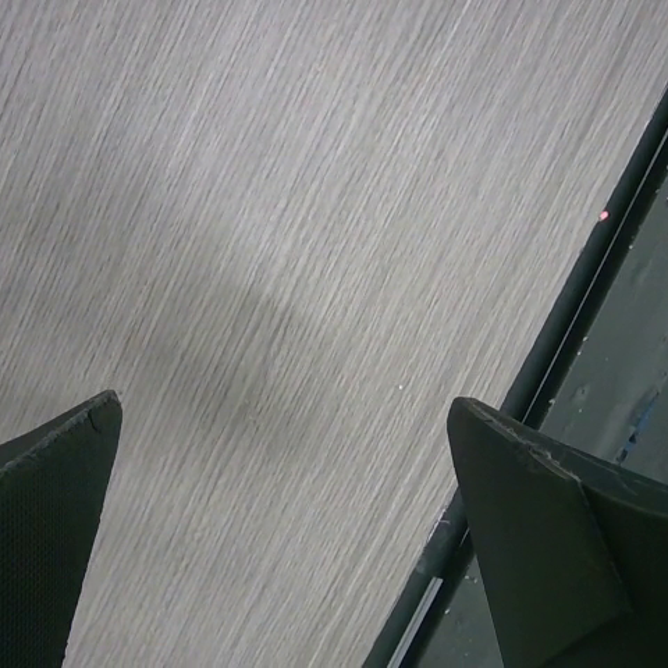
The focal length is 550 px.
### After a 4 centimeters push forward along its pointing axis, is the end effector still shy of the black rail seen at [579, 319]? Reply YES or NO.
YES

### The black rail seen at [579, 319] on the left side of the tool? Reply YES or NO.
NO

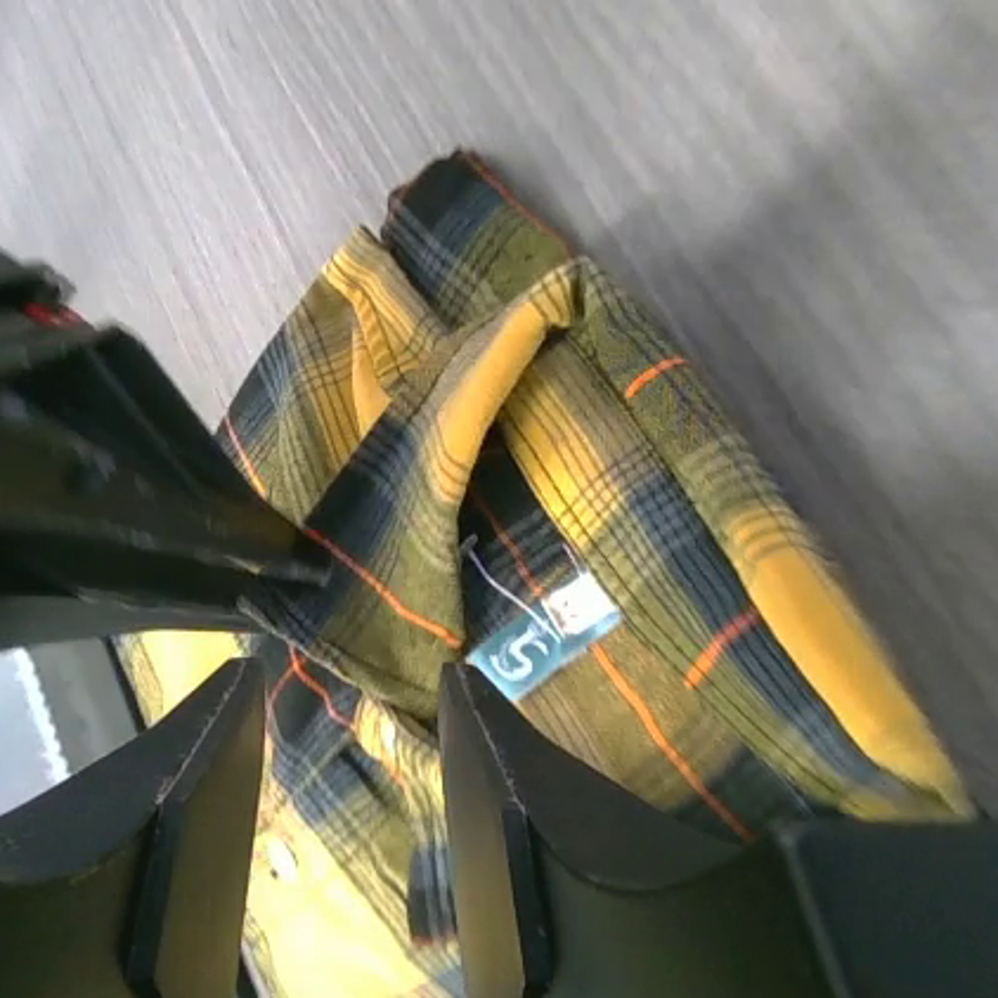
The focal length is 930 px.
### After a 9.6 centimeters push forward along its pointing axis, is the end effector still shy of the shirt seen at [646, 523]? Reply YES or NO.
NO

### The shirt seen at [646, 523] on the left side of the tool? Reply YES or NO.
NO

